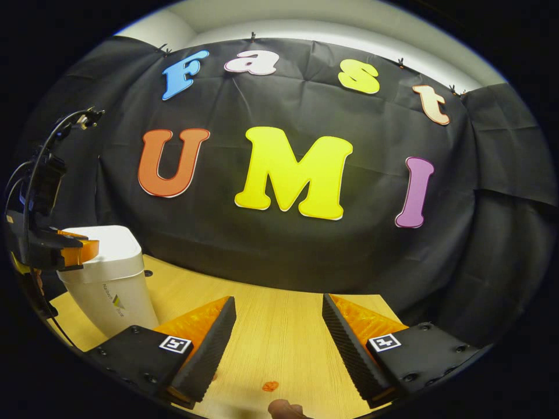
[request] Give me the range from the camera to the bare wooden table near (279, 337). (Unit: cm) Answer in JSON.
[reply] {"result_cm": 40}
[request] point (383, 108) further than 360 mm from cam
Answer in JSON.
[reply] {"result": true}
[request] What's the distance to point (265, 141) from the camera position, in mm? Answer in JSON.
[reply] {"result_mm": 591}
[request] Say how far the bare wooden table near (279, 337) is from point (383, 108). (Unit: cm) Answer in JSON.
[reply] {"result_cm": 100}
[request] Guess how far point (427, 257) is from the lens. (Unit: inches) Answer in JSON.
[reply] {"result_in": 24}
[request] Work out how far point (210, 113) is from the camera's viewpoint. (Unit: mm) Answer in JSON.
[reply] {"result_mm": 598}
